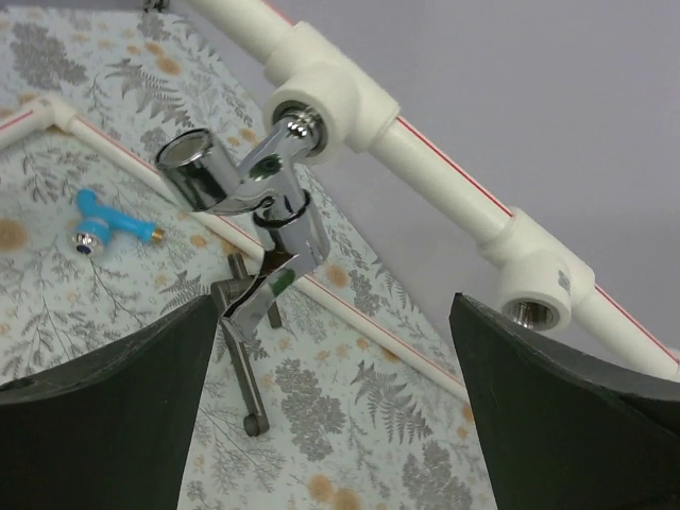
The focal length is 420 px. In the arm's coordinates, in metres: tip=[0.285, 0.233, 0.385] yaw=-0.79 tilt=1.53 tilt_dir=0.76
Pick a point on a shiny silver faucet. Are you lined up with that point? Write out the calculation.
Shiny silver faucet: at (194, 164)
Where the gripper would land if lowered straight down: (120, 469)
Offset right in the image ≈ -0.060 m (measured parallel to the ground, though from here the point appears right of the landing spot)
Offset up in the image ≈ 0.023 m
Image right, in the arm's axes = (cos(yaw), sin(yaw)) = (cos(-0.79), sin(-0.79)) = (0.704, -0.710)
Image up, in the arm's axes = (-sin(yaw), cos(yaw)) = (0.710, 0.704)
Move = offset right × image right + offset up × image up = -0.060 × (0.704, -0.710) + 0.023 × (0.710, 0.704) = (-0.026, 0.059) m
New position = tip + move = (0.285, 0.233) + (-0.026, 0.059) = (0.259, 0.292) m
Distance to move = √((-0.026)² + 0.059²) = 0.064 m
Lined up (within 0.02 m)? 0.064 ≥ 0.02, so no
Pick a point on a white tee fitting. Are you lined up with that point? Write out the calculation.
White tee fitting: at (546, 281)
Where the gripper would land if lowered straight down: (120, 469)
Offset right in the image ≈ 0.115 m
Offset up in the image ≈ 0.039 m
Image right, in the arm's axes = (cos(yaw), sin(yaw)) = (cos(-0.79), sin(-0.79)) = (0.704, -0.710)
Image up, in the arm's axes = (-sin(yaw), cos(yaw)) = (0.710, 0.704)
Move = offset right × image right + offset up × image up = 0.115 × (0.704, -0.710) + 0.039 × (0.710, 0.704) = (0.109, -0.054) m
New position = tip + move = (0.285, 0.233) + (0.109, -0.054) = (0.394, 0.179) m
Distance to move = √(0.109² + (-0.054)²) = 0.122 m
Lined up (within 0.02 m)? 0.122 ≥ 0.02, so no
